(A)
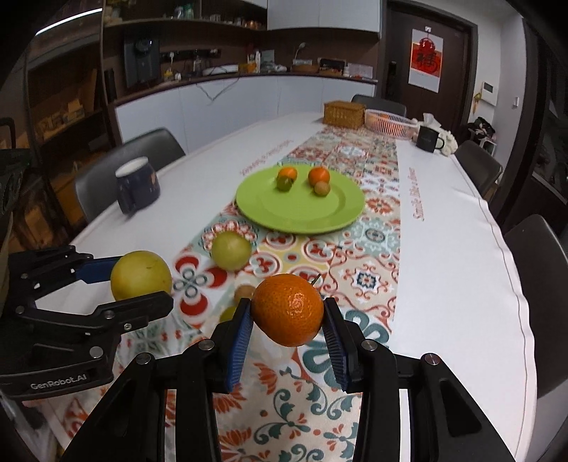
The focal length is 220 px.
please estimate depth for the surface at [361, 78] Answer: 56.8 in.
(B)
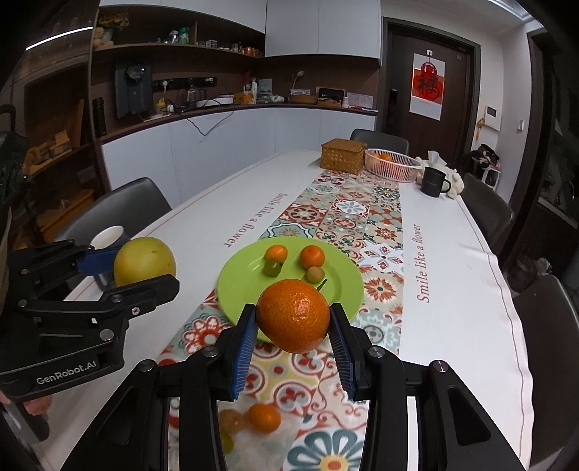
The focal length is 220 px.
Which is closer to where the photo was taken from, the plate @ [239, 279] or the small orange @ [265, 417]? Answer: The small orange.
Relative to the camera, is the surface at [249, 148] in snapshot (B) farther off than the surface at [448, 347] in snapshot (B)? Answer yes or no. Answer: Yes.
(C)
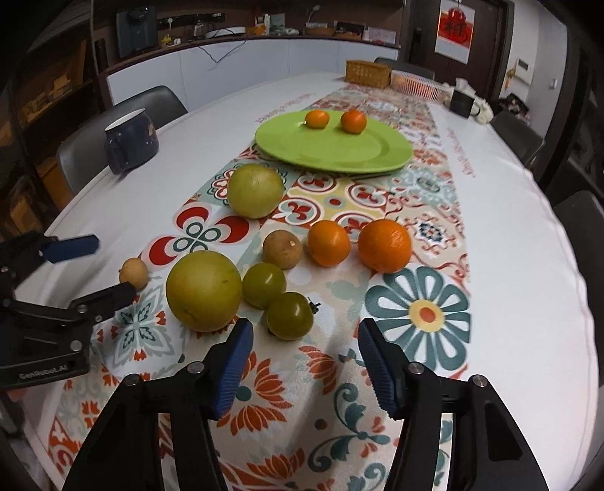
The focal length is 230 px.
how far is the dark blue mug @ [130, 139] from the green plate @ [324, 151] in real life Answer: 11.6 in.
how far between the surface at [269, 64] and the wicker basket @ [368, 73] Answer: 42.6 in.
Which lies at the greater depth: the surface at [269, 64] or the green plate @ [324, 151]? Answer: The surface at [269, 64].
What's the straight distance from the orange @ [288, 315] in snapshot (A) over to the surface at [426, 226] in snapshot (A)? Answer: 13.9 in.
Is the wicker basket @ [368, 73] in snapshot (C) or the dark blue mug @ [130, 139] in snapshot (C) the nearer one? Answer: The dark blue mug.
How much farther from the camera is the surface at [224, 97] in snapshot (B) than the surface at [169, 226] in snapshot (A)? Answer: 31.6 in.
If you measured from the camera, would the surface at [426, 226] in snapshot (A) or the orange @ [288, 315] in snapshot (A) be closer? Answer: The orange @ [288, 315] in snapshot (A).
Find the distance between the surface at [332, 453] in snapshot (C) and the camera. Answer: 3.8 in.
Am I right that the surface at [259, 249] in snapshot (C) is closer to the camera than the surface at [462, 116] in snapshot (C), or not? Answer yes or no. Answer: Yes.
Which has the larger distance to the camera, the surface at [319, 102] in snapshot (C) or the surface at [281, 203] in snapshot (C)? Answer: The surface at [319, 102] in snapshot (C).
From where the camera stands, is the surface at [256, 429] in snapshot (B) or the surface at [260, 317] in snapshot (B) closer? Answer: The surface at [260, 317] in snapshot (B).
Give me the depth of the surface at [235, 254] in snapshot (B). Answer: 14.6 in.
